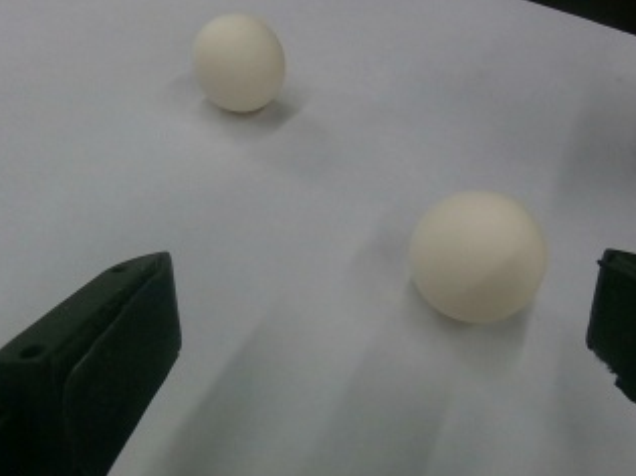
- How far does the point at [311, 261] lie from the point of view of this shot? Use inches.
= 6.0
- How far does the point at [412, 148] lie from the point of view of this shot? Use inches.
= 7.8
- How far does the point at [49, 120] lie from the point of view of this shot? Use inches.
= 7.4
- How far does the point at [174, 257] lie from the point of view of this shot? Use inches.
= 5.8
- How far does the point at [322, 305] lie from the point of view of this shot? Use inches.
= 5.5
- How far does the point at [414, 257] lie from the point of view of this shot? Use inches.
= 5.1
